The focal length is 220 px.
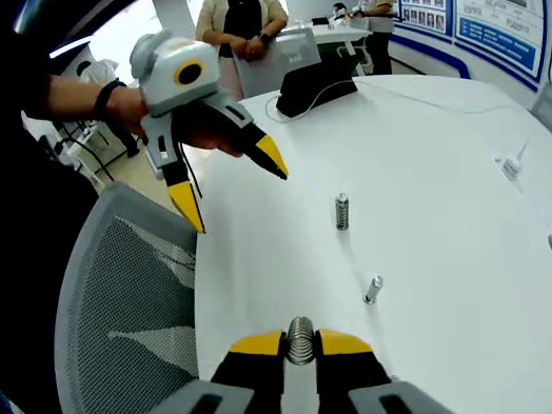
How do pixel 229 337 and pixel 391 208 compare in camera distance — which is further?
pixel 391 208

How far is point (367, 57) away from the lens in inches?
69.17

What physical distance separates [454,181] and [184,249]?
0.460 meters

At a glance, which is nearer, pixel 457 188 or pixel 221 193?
pixel 457 188

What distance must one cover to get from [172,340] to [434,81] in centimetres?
97.8

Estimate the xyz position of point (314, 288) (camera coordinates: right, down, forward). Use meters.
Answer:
(0.043, 0.093, 0.239)

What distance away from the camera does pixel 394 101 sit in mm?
463

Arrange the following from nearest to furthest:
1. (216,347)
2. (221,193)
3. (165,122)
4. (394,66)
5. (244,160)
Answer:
(165,122)
(216,347)
(221,193)
(244,160)
(394,66)

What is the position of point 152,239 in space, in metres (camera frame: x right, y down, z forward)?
(-0.189, 0.045, 0.297)

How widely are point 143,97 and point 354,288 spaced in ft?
0.990

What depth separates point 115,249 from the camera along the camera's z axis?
0.785ft

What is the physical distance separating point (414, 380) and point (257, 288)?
21.4cm

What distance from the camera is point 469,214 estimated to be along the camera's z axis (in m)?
0.234

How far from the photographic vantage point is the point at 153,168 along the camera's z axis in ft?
0.575

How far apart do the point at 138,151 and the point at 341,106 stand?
10.337 feet

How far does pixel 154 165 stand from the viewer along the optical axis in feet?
0.575

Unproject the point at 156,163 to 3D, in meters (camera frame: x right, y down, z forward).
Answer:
(-0.107, -0.040, 0.175)

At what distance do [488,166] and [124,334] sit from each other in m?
0.650

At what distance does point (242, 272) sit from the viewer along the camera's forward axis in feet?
0.906

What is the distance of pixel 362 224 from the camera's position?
27.5 centimetres

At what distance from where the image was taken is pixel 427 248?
22.8 cm

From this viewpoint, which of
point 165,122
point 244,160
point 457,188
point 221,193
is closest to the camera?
point 165,122

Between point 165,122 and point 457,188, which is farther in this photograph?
point 457,188
